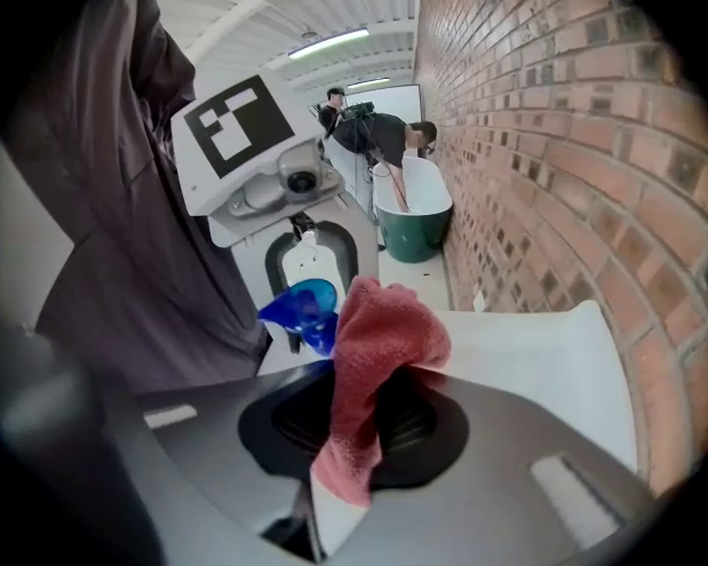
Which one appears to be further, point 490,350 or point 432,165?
point 432,165

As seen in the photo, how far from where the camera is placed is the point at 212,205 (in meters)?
0.081

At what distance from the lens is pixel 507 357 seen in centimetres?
17.3

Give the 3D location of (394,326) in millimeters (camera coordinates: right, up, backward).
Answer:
(19, -20, -78)

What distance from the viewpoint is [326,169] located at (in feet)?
0.336

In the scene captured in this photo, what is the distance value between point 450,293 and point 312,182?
1.253 metres

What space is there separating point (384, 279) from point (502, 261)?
94.6cm

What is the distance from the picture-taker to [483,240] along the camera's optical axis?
0.619 m

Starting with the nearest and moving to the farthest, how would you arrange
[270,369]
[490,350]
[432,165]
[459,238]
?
1. [490,350]
2. [270,369]
3. [459,238]
4. [432,165]

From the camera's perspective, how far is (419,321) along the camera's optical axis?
76 mm

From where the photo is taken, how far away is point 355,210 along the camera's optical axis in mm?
122

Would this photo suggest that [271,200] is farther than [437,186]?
No

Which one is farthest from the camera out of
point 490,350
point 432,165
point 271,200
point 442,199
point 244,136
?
point 432,165

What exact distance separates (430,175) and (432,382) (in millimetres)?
1894

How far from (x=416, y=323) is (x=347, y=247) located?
7.7 centimetres

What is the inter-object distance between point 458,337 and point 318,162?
249mm

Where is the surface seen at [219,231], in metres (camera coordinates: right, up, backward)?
(-0.093, 0.035, -0.099)

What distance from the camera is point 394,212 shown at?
3.594 ft

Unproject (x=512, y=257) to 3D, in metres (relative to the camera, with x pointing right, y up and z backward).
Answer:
(0.473, 0.070, -0.404)

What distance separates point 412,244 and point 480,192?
25.90 inches

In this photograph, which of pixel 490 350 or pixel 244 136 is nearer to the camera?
pixel 244 136

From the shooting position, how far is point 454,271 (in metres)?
1.051

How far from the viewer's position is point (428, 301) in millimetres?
1177
